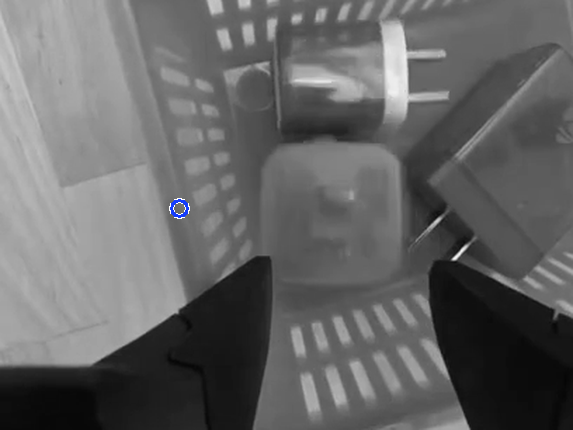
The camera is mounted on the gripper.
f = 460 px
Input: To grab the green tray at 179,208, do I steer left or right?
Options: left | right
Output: left
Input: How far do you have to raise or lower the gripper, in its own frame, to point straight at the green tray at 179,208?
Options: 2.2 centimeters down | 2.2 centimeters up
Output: 2.2 centimeters up
